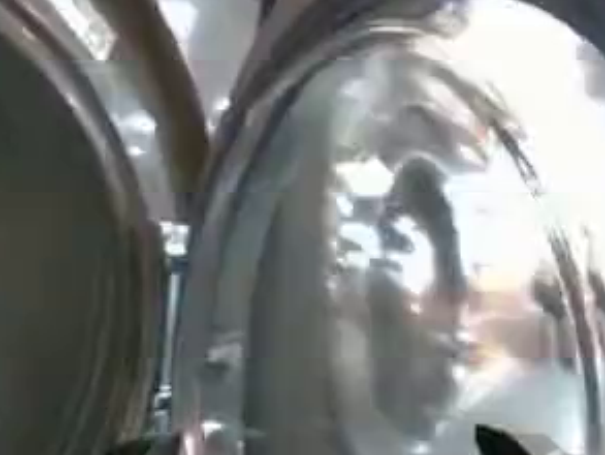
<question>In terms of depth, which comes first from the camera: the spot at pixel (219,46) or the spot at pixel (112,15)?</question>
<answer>The spot at pixel (112,15)</answer>
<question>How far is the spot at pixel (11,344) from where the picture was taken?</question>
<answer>Roughly 0.824 meters</answer>
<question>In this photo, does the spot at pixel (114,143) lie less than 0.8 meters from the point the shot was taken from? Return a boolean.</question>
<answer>True</answer>
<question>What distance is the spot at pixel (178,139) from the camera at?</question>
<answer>Roughly 0.551 meters</answer>
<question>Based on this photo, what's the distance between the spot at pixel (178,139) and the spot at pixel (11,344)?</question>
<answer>Roughly 0.431 meters</answer>
